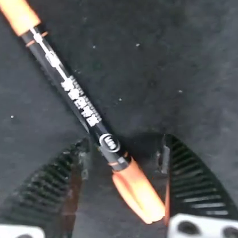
<question>Tell me if the pen located at (71, 93) is beyond 7 centimeters from the camera.</question>
<answer>Yes.</answer>
<question>What's the distance between the pen located at (71, 93) and the surface at (113, 119)? Tell me briefly.</question>
<answer>2.6 centimeters</answer>
<question>Distance of the surface at (114, 173) from the lens? Tell me briefly.</question>
<answer>Looks like 14.9 centimeters.</answer>
